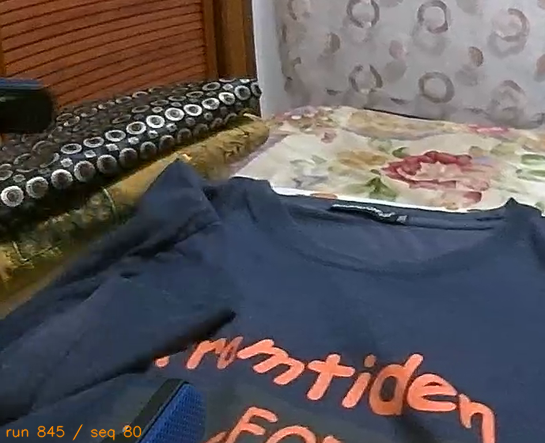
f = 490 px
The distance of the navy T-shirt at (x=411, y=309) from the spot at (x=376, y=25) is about 1.950 metres.
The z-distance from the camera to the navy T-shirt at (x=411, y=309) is 0.281 metres.
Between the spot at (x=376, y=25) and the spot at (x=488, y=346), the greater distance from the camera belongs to the spot at (x=376, y=25).
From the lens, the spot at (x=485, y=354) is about 0.236 metres away.
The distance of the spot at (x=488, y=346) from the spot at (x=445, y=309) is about 0.038 metres.
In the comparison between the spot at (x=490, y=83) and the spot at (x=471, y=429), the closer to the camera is the spot at (x=471, y=429).
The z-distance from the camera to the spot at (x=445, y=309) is 0.274 metres.
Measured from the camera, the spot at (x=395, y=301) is 0.291 metres away.
